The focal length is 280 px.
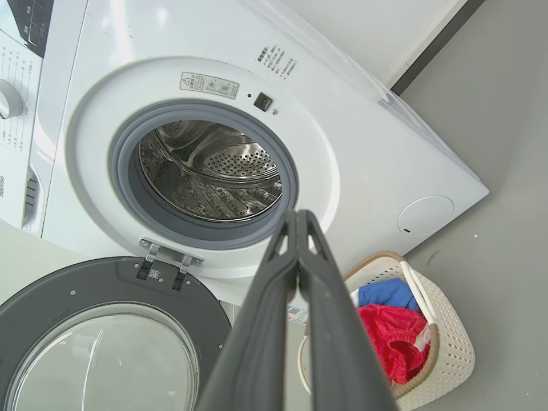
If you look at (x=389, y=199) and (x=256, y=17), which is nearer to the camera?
(x=256, y=17)

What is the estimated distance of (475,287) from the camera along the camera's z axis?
1.635ft

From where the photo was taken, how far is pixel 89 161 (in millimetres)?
496

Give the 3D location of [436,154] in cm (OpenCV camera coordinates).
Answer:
(27.6, -8.6, 46.1)

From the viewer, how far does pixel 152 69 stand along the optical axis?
396 mm

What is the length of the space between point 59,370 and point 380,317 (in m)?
0.57

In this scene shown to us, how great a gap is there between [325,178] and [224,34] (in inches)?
10.90

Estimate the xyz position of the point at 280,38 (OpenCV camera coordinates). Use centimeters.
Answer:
(0.8, -21.1, 35.4)

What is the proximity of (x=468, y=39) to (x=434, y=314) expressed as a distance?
0.83 m

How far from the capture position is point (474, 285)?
0.50 metres

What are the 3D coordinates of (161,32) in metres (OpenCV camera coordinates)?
(-0.140, -0.215, 0.354)

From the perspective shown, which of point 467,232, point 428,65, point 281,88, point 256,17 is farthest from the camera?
point 428,65

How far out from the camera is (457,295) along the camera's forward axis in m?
0.52

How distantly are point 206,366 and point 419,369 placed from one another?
40.3 cm

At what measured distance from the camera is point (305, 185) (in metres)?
0.53

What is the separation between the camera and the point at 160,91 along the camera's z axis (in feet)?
1.38

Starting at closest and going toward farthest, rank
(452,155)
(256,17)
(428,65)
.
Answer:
(256,17) → (452,155) → (428,65)

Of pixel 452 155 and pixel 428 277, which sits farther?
pixel 428 277

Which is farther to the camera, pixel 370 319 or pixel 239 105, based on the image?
pixel 370 319

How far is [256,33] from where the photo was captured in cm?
35.1

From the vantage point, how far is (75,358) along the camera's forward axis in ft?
1.64

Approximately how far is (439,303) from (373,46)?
804mm

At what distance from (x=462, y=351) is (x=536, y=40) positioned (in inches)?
27.60
